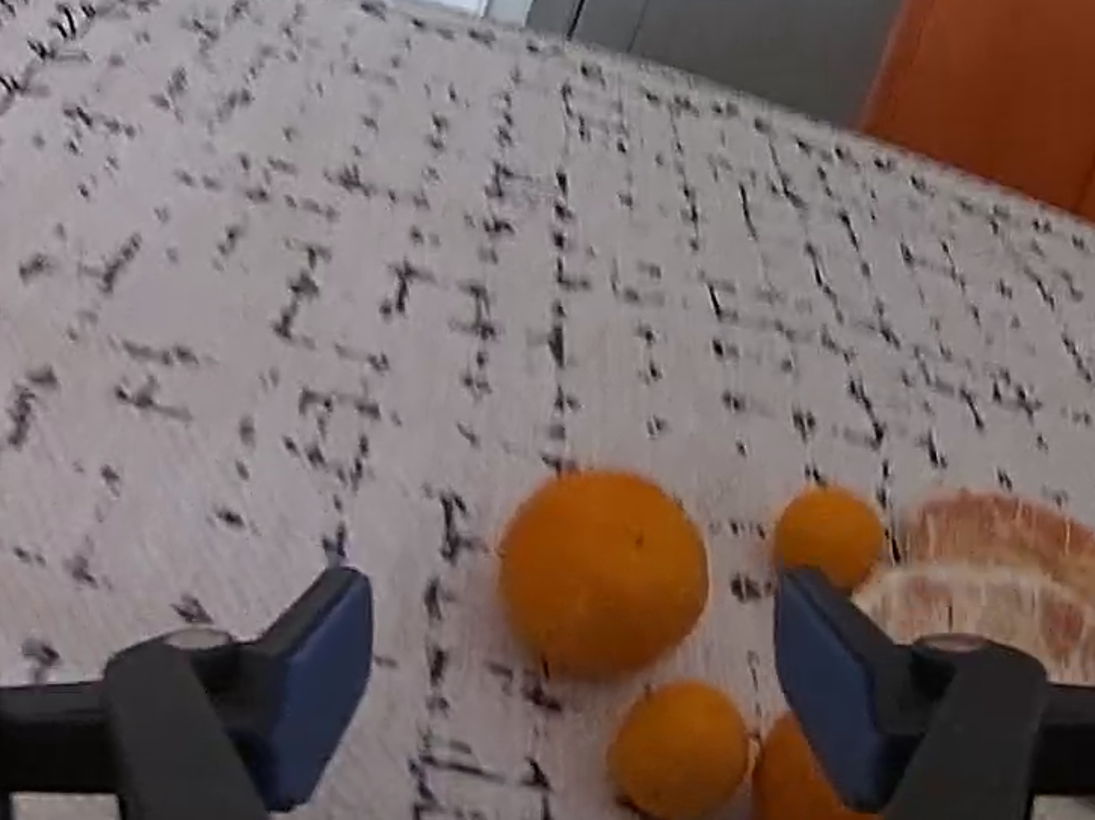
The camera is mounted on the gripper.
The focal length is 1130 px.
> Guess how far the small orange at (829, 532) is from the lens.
23.7 cm
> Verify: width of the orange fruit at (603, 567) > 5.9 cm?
no
